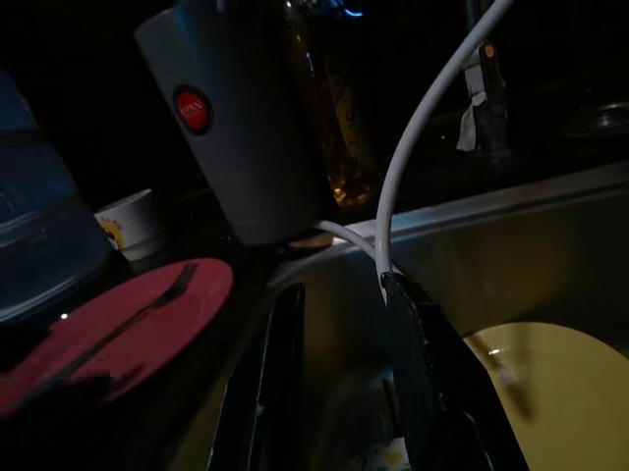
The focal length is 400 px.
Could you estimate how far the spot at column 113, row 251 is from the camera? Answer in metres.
0.579 metres
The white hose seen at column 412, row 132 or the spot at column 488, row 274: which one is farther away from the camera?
The spot at column 488, row 274
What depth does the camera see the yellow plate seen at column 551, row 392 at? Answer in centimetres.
34.0 centimetres
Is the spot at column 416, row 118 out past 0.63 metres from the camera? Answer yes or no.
No
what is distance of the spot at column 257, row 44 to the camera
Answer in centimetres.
36.4 centimetres
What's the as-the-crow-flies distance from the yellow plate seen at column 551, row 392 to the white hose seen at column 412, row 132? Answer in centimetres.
25.7 centimetres
